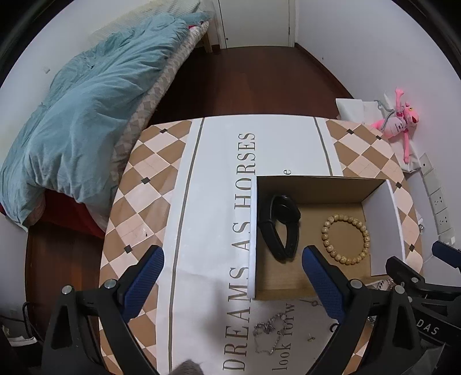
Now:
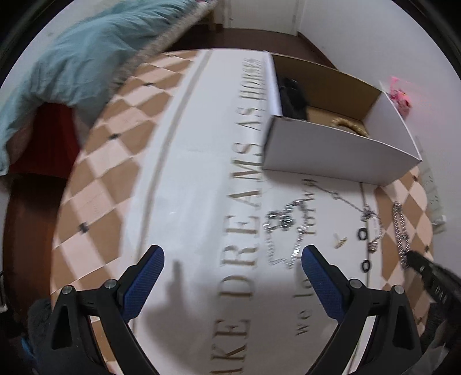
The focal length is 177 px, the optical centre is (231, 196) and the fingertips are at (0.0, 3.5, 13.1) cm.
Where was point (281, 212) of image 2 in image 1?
[265, 323]
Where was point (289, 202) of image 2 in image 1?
[272, 315]
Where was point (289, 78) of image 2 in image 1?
[280, 194]
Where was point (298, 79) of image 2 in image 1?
[290, 190]
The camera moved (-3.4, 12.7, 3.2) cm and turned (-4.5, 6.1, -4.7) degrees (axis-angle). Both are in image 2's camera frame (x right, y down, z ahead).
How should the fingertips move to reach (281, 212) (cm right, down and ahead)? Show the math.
Match in image 1: (265, 323)
Lens distortion: too large to triangulate
Depth by eye ~ 15.3 cm
Right of the camera ~ 4.5 cm
Down from the camera ~ 1.5 cm
From the fingertips = (right, down, depth) - fingertips = (4.5, 1.5, 15.3) - (0.0, 3.5, 13.1) = (4.5, -2.0, 2.2) cm
Would the fingertips close on that exact spot? no
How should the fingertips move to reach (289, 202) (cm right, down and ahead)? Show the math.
Match in image 1: (272, 315)
Lens distortion: too large to triangulate
Depth by eye ~ 15.7 cm
Right of the camera ~ 5.3 cm
Down from the camera ~ 0.5 cm
From the fingertips = (right, down, depth) - fingertips = (5.3, 0.5, 15.7) - (0.0, 3.5, 13.1) = (5.3, -3.0, 2.6) cm
Would the fingertips close on that exact spot? no
